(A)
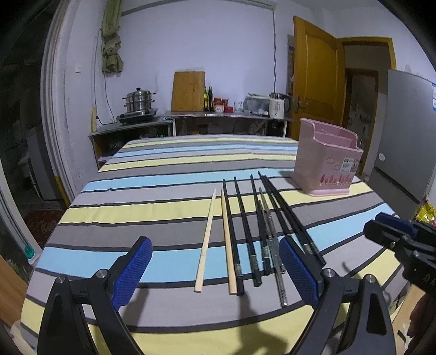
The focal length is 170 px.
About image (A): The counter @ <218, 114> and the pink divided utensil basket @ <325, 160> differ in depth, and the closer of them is the pink divided utensil basket.
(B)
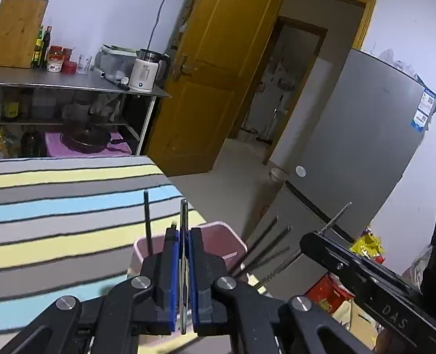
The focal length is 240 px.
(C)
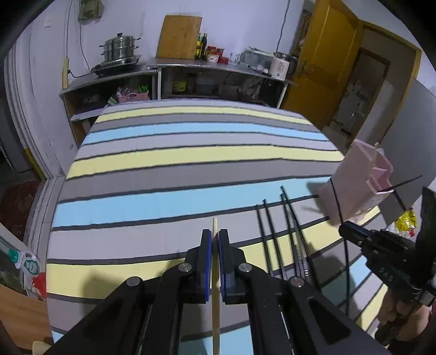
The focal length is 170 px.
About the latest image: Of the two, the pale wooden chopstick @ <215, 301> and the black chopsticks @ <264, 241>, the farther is the black chopsticks.
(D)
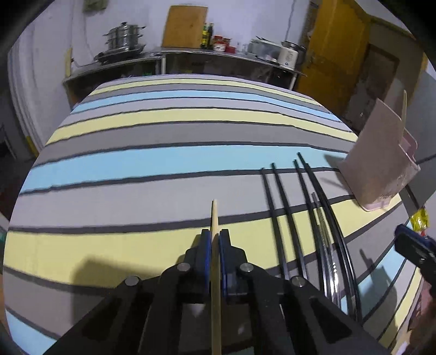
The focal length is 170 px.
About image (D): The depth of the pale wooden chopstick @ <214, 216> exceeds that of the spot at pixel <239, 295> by 0.08 m.
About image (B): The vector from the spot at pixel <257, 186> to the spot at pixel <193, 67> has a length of 1.48 m.
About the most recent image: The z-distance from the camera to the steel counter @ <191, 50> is 0.84 m.
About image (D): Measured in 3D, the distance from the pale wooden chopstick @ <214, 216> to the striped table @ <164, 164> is 0.08 m.
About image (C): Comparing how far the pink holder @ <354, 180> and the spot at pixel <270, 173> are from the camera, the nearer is the pink holder @ <354, 180>.
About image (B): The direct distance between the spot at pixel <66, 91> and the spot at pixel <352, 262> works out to 1.66 m.
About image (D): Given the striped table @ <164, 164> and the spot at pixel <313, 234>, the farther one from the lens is the striped table @ <164, 164>.
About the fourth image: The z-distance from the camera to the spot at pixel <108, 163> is 0.16 m.
